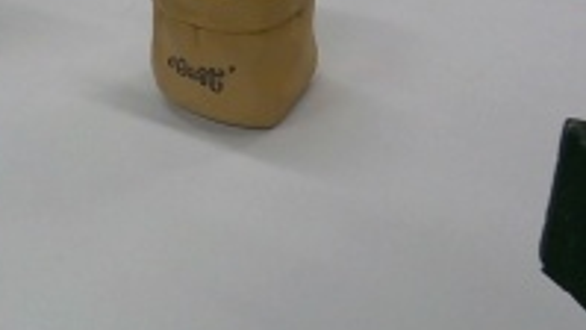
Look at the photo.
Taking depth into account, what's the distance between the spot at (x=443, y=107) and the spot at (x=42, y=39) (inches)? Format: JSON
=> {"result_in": 9.6}
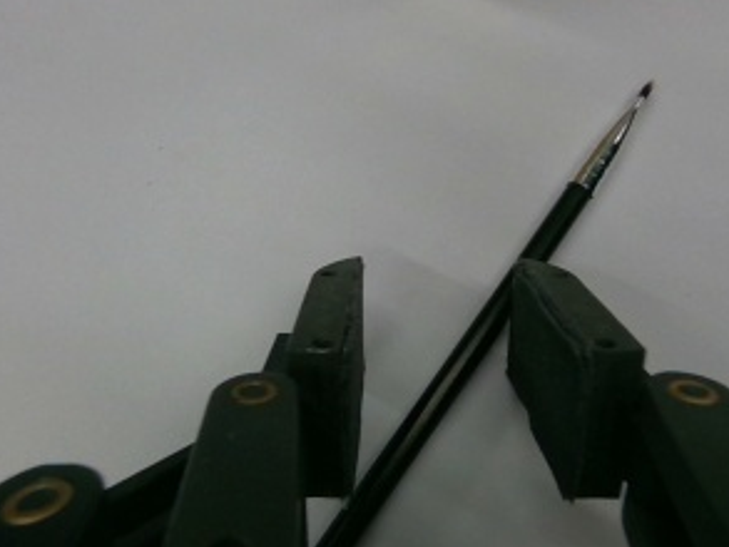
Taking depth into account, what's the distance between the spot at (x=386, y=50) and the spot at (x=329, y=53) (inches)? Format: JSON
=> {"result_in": 0.6}
